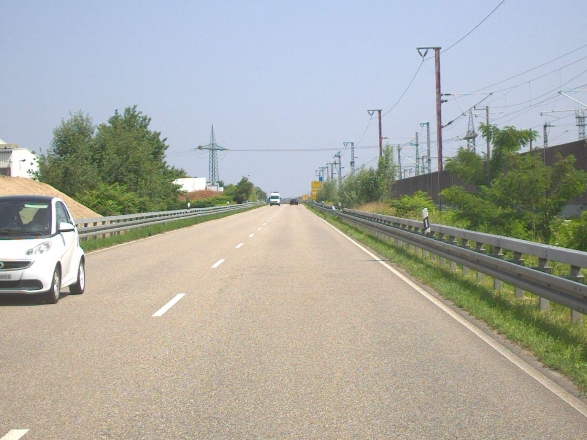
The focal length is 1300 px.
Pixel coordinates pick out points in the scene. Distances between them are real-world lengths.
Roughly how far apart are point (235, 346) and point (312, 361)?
1.36 m

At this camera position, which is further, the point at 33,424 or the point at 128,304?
the point at 128,304

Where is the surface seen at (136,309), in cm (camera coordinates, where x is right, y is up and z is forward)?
(-213, -120, 1763)

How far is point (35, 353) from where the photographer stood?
41.2ft

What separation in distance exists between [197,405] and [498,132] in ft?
112

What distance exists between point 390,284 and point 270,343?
9.04 meters

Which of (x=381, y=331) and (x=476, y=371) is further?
(x=381, y=331)

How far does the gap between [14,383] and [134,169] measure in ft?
216

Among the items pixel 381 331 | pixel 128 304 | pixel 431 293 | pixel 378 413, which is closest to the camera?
pixel 378 413

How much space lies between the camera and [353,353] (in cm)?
1266

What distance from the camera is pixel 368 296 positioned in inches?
785

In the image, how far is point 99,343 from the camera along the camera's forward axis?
44.4 feet

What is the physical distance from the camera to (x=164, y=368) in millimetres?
11502

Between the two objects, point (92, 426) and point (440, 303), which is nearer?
point (92, 426)

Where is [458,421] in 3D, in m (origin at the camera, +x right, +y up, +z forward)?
(1.12, -1.36, 8.83)

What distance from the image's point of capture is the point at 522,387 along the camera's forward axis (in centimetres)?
1054

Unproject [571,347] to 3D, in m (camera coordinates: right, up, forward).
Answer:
(2.59, -1.18, 12.11)

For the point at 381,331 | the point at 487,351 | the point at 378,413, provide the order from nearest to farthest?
the point at 378,413 < the point at 487,351 < the point at 381,331

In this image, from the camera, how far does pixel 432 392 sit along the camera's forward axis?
1032 cm

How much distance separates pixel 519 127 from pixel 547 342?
2979 centimetres

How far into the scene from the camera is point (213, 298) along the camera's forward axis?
19148 mm

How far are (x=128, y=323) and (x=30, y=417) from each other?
261 inches

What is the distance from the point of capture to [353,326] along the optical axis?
1535cm
